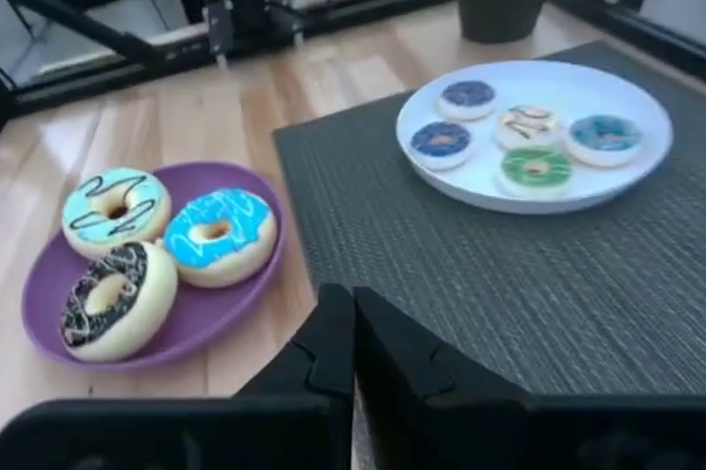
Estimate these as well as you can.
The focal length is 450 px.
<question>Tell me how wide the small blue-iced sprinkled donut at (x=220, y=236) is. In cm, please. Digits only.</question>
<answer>7.3</answer>
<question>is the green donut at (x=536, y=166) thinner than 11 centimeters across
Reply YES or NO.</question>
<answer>YES</answer>
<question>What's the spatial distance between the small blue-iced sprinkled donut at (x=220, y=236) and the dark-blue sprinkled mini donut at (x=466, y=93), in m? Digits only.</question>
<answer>0.255</answer>
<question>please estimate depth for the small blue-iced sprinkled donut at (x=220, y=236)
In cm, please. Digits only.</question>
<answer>32.0</answer>
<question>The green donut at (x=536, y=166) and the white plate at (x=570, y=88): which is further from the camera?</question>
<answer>white plate</answer>
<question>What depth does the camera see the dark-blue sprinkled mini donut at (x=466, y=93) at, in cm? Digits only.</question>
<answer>40.0</answer>
